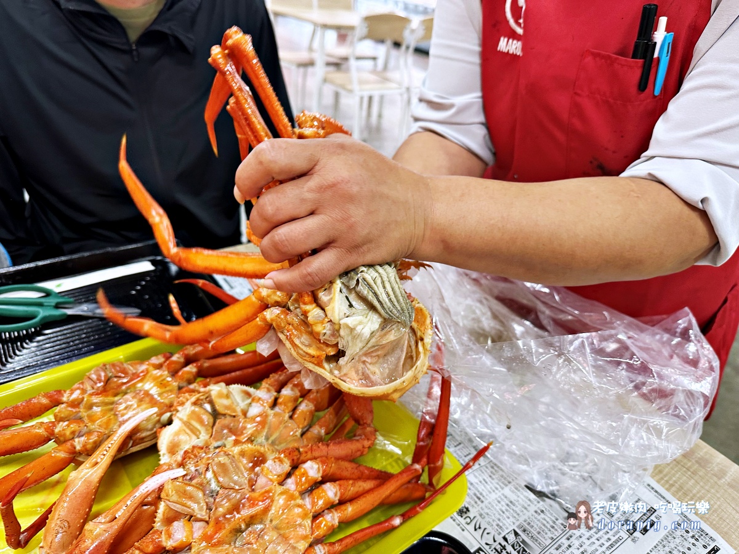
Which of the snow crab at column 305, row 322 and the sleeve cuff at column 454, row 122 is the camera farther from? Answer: the sleeve cuff
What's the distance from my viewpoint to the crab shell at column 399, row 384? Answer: 410 millimetres
